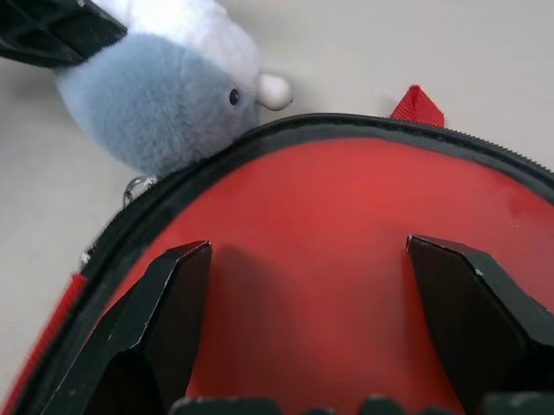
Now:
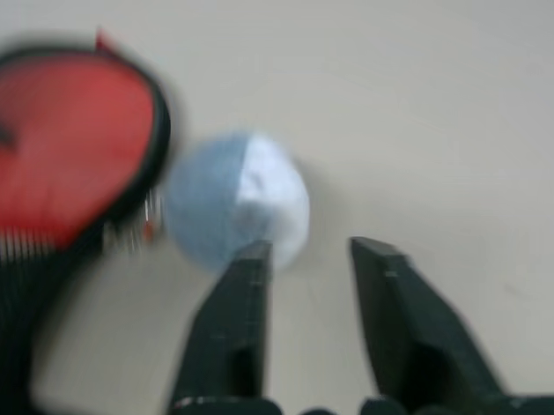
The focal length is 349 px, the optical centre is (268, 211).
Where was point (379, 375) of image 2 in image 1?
on the gripper
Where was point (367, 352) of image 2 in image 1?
on the gripper
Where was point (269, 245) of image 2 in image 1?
moved
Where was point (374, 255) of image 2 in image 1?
on the gripper
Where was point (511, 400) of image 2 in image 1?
on the gripper
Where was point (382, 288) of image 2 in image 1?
on the gripper
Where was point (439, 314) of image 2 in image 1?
on the gripper
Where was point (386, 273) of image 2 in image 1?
on the gripper
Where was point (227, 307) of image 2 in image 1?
on the gripper
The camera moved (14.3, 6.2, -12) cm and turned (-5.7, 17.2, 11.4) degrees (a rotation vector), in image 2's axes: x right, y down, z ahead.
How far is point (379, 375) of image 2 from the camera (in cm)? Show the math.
In image 1: it moves with the camera, so can't triangulate
Estimated depth ≈ 7.6 cm
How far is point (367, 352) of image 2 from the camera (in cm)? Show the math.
In image 1: it moves with the camera, so can't triangulate
Estimated depth ≈ 8.4 cm
